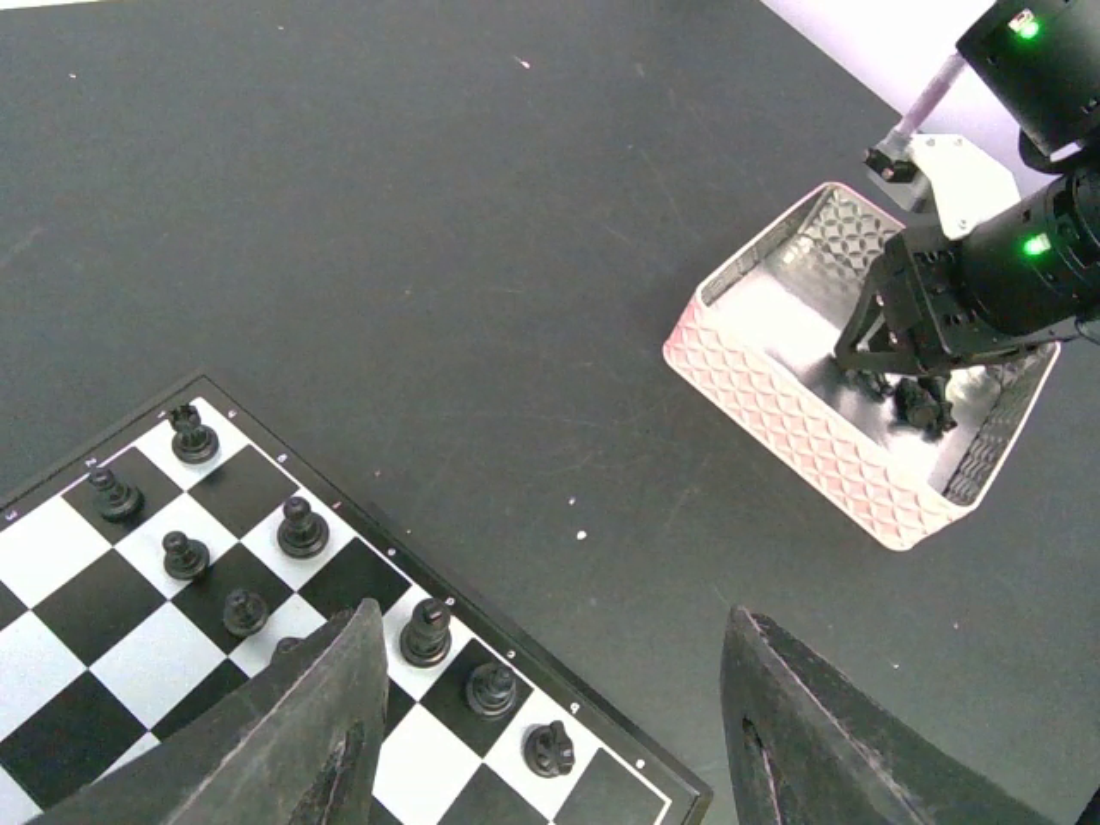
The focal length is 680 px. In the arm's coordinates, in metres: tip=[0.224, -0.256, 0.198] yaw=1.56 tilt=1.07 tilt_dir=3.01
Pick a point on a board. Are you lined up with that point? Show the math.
Board: at (116, 648)
Spot straight below the gripper: (446, 787)
Offset right in the picture ≈ -0.120 m
Offset up in the picture ≈ 0.038 m
Picture right, in the arm's axes = (cos(yaw), sin(yaw)) = (cos(1.56), sin(1.56)) = (0.011, 1.000)
Picture up, in the arm's axes = (-sin(yaw), cos(yaw)) = (-1.000, 0.011)
Move = offset right × picture right + offset up × picture up = -0.120 × (0.011, 1.000) + 0.038 × (-1.000, 0.011) = (-0.039, -0.120) m
New position = tip + move = (0.224, -0.256) + (-0.039, -0.120) = (0.185, -0.376) m
Distance to move = √((-0.039)² + (-0.120)²) = 0.126 m
Lined up (within 0.02 m)? 0.126 ≥ 0.02, so no
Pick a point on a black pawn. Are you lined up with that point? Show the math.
Black pawn: at (303, 531)
Spot straight below the gripper: (446, 787)
Offset right in the picture ≈ -0.065 m
Offset up in the picture ≈ 0.083 m
Picture right, in the arm's axes = (cos(yaw), sin(yaw)) = (cos(1.56), sin(1.56)) = (0.011, 1.000)
Picture up, in the arm's axes = (-sin(yaw), cos(yaw)) = (-1.000, 0.011)
Move = offset right × picture right + offset up × picture up = -0.065 × (0.011, 1.000) + 0.083 × (-1.000, 0.011) = (-0.084, -0.064) m
New position = tip + move = (0.224, -0.256) + (-0.084, -0.064) = (0.140, -0.320) m
Distance to move = √((-0.084)² + (-0.064)²) = 0.106 m
Lined up (within 0.02 m)? 0.106 ≥ 0.02, so no
